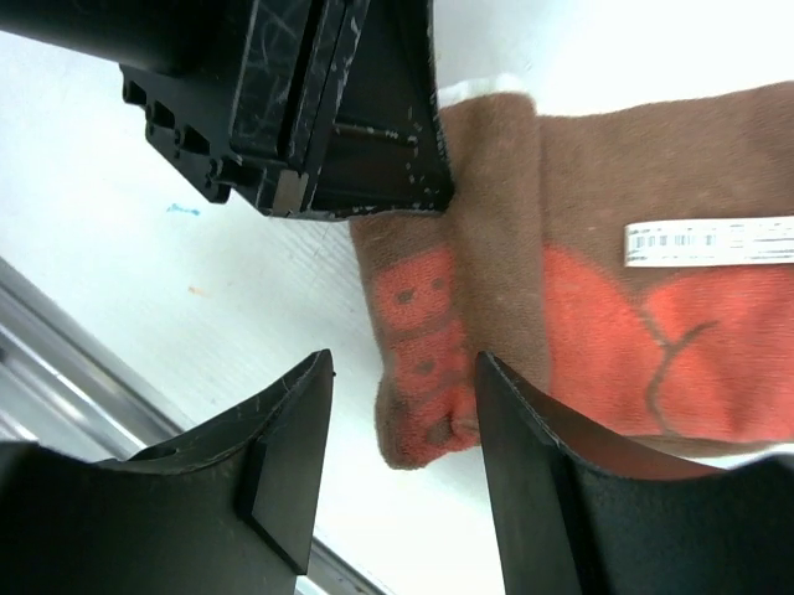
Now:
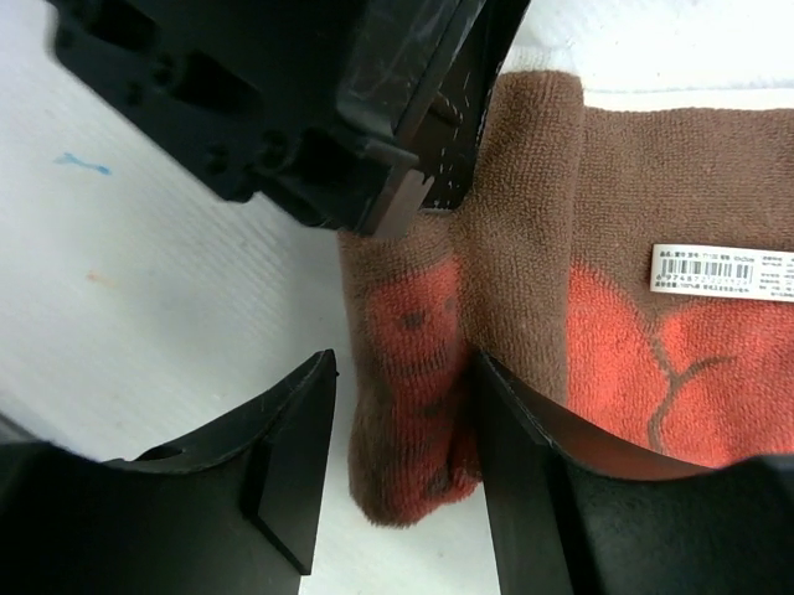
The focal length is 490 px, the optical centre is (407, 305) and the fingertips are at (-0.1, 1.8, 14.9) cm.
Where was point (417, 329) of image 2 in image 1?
[407, 303]
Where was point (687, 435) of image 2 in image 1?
[686, 400]
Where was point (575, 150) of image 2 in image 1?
[530, 152]
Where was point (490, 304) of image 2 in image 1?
[473, 283]
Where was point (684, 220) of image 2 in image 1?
[652, 200]
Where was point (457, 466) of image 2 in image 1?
[455, 419]
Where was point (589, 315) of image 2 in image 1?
[574, 291]
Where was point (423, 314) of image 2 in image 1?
[412, 291]
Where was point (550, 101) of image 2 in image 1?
[500, 116]
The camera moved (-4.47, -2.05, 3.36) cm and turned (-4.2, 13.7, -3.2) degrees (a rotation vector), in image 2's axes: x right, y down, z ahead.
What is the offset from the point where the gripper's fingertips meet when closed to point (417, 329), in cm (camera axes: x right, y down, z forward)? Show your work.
Same point in image 1: (407, 303)
Lens distortion: small
Without the rotation = (407, 303) rotated by (4.2, -13.7, 3.2) degrees = (289, 263)
Parallax in x = 289 - 417 = -128 px
Pixels from centre = 289 - 407 = -118 px
Depth = (focal length · move right - pixels from centre · move ahead) / parallax = (490 · (-4.47) - (-118) · 3.36) / (-128) = (-2190.3 - (-396.48)) / (-128) = -1793.82 / (-128) = 14.0 cm
Right of the camera = (x - centre x) · depth / focal length = (417 - 407) · 14.0 / 490 = 0.3 cm
Down from the camera = (y - centre y) · depth / focal length = (329 - 305) · 14.0 / 490 = 0.7 cm
Offset = (right, down, depth) - fingertips = (0.3, 0.7, 14.0) - (-0.1, 1.8, 14.9) = (0.4, -1.1, -0.9) cm
Between the fingers? maybe
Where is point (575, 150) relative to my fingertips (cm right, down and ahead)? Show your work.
Same point in image 1: (530, 152)
Lens distortion: small
Without the rotation = (530, 152) rotated by (4.2, -13.7, 3.2) degrees = (421, 121)
Parallax in x = 421 - 575 = -154 px
Pixels from centre = 421 - 407 = 14 px
Depth = (focal length · move right - pixels from centre · move ahead) / parallax = (490 · (-4.47) - 14 · 3.36) / (-154) = (-2190.3 - 47.04) / (-154) = -2237.34 / (-154) = 14.5 cm
Right of the camera = (x - centre x) · depth / focal length = (575 - 407) · 14.5 / 490 = 5.0 cm
Down from the camera = (y - centre y) · depth / focal length = (150 - 305) · 14.5 / 490 = -4.6 cm
Offset = (right, down, depth) - fingertips = (5.0, -4.6, 14.5) - (-0.1, 1.8, 14.9) = (5.1, -6.4, -0.4) cm
Between the fingers? no
